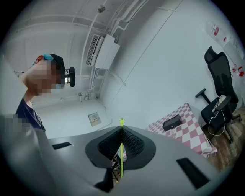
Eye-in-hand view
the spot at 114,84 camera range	2.04 meters
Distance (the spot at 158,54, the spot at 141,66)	0.46 meters
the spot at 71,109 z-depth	2.01 meters
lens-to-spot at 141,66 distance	1.26 meters
